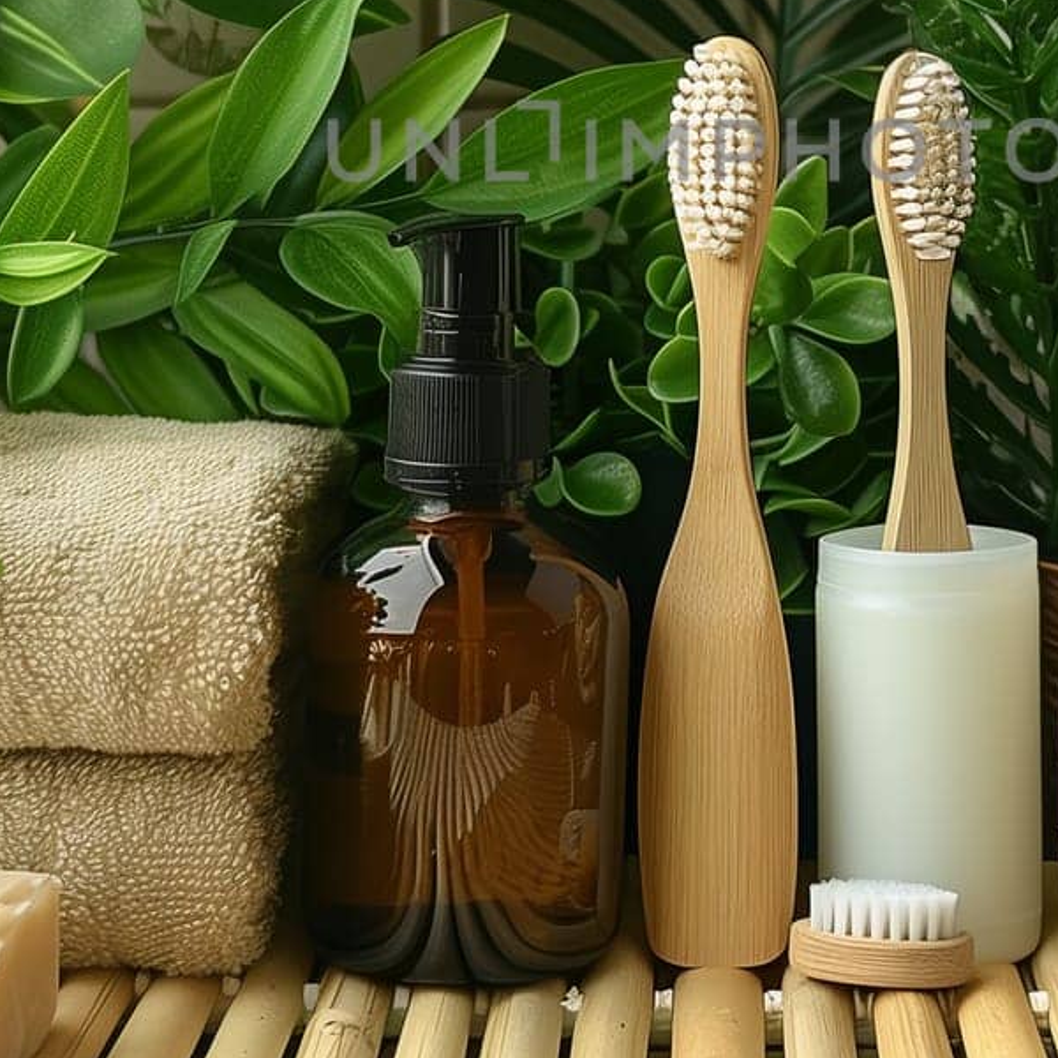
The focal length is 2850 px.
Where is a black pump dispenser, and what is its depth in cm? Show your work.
Position in the image: (468, 371)
Edges: (466, 499), (471, 217)
Size in pixels = sqrt((471 - 466)**2 + (499 - 217)**2) = 282 px
Real size ~ 5.7 cm
Depth = focal length * real size / size in pixels = 2850 * 5.7 / 282 = 57.6 cm
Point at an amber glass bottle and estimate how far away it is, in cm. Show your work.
Position in the image: (466, 672)
Edges: (459, 983), (471, 221)
Size in pixels = sqrt((471 - 459)**2 + (983 - 221)**2) = 762 px
Real size ~ 15.4 cm
Depth = focal length * real size / size in pixels = 2850 * 15.4 / 762 = 57.6 cm
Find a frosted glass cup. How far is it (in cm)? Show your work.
Position in the image: (933, 725)
Edges: (877, 528), (979, 956)
Size in pixels = sqrt((979 - 877)**2 + (956 - 528)**2) = 440 px
Real size ~ 9.2 cm
Depth = focal length * real size / size in pixels = 2850 * 9.2 / 440 = 59.6 cm
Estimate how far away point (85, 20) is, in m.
0.629
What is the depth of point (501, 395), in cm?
57.4
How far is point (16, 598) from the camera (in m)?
0.567
